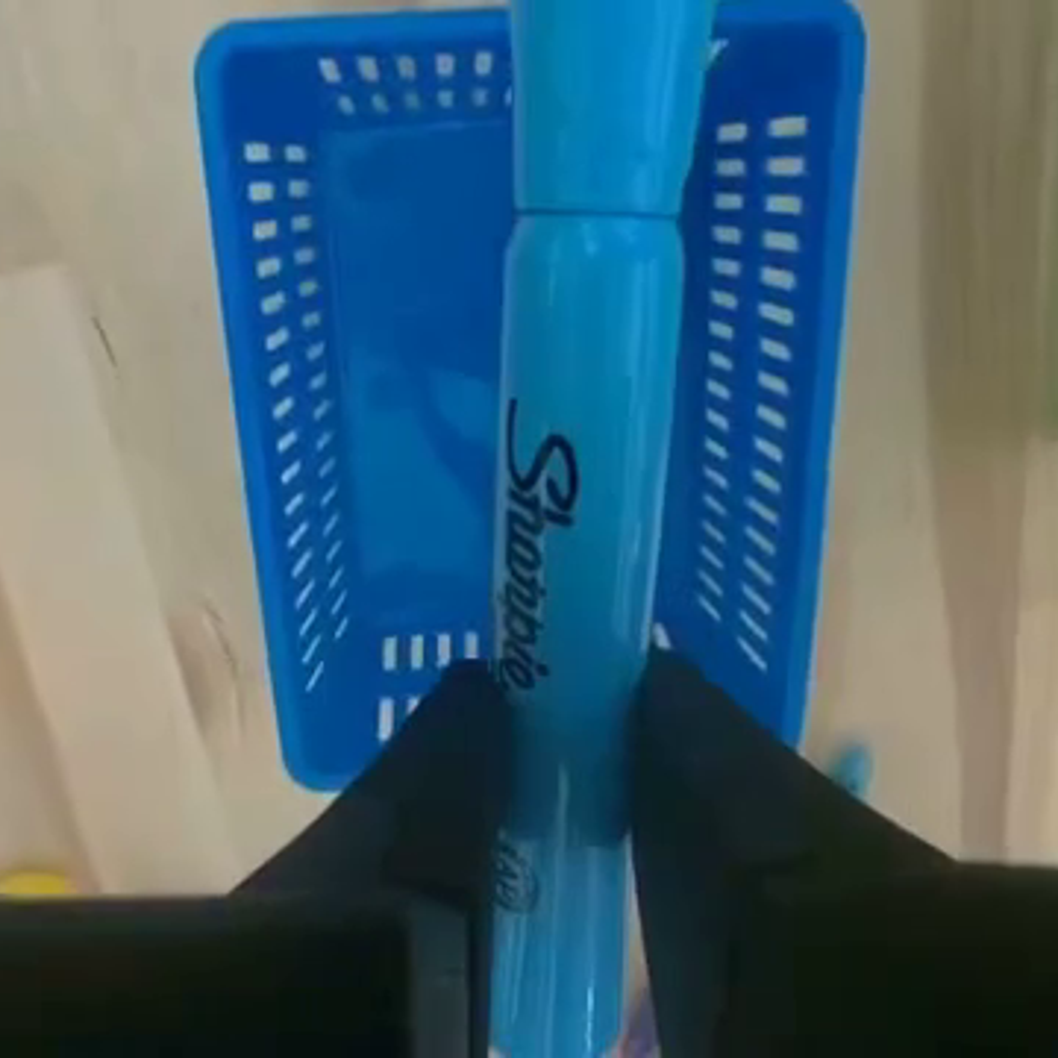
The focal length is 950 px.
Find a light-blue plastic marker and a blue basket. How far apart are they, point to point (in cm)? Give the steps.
Light-blue plastic marker: at (603, 54), depth ≈ 7.4 cm
Blue basket: at (351, 104), depth ≈ 19.7 cm
Difference in the image plane ≈ 6.2 cm
Depth difference = 19.7 - 7.4 = 12.3 cm
Total distance = √(difference in the image plane² + depth difference²) = √(6.2² + 12.3²) = 13.8 cm
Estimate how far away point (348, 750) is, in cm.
21.6
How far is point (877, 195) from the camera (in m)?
0.224
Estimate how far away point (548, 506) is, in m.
0.084
